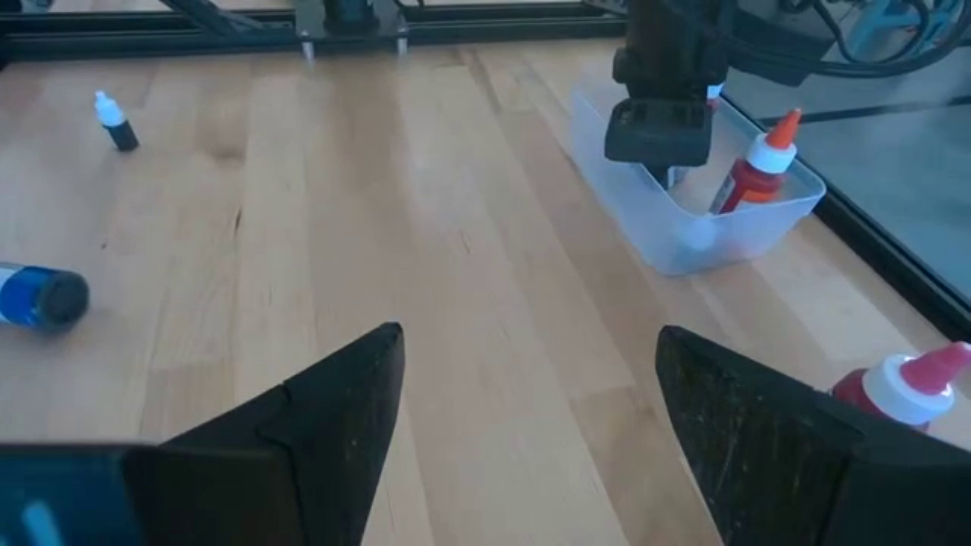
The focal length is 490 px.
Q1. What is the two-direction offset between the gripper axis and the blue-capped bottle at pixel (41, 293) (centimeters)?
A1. The sideways and vertical offset from the gripper's axis to the blue-capped bottle at pixel (41, 293) is 26.5 cm left and 5.5 cm down.

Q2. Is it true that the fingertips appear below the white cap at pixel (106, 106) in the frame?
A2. Yes.

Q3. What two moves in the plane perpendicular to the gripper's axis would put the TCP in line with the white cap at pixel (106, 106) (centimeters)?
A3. 31.4 cm left and 4.1 cm up to line up with the white cap at pixel (106, 106).

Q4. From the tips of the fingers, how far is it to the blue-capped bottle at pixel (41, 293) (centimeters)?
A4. The gap is 31.5 cm.

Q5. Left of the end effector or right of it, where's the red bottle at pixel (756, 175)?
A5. From what I can see, right.

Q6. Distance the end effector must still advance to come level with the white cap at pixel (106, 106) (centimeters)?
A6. Close to 31.5 cm.

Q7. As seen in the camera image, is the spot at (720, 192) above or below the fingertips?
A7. In the camera image, the spot at (720, 192) is above the fingertips.

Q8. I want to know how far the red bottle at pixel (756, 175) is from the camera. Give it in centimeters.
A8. About 35.2 cm.

